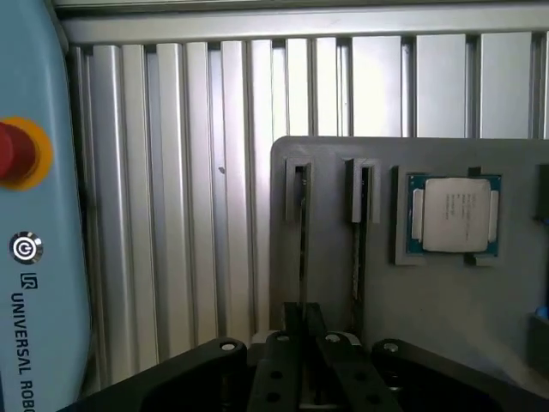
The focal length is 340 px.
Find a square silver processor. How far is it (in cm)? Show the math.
Pixel: (456, 202)
Opposite edges: (456, 251), (459, 178)
Apparent size = sqrt((459 - 456)**2 + (251 - 178)**2) = 73 px
Physical size ~ 4.2 cm
Depth = focal length * physical size / apparent size = 340 * 4.2 / 73 = 19.6 cm
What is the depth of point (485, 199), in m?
0.189
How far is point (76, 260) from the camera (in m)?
0.182
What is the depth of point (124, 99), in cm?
21.4
